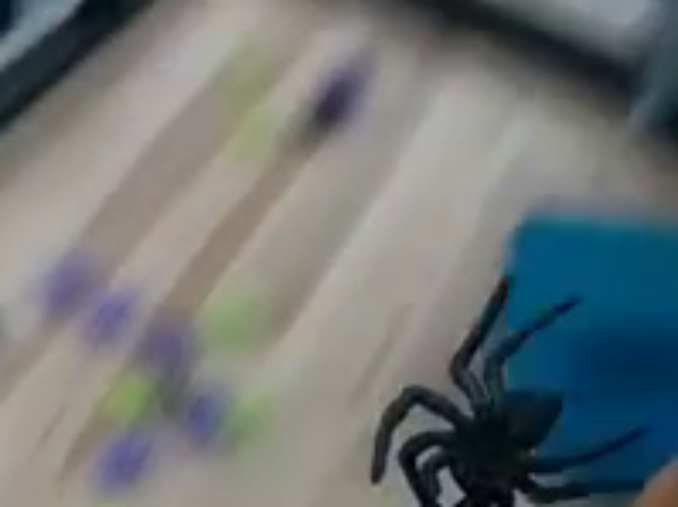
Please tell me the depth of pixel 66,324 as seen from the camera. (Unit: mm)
Roughly 509 mm.

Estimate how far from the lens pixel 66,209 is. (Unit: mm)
Roughly 568 mm.

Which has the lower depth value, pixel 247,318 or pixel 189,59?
Pixel 247,318.

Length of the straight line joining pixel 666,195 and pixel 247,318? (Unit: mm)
Roughly 317 mm.

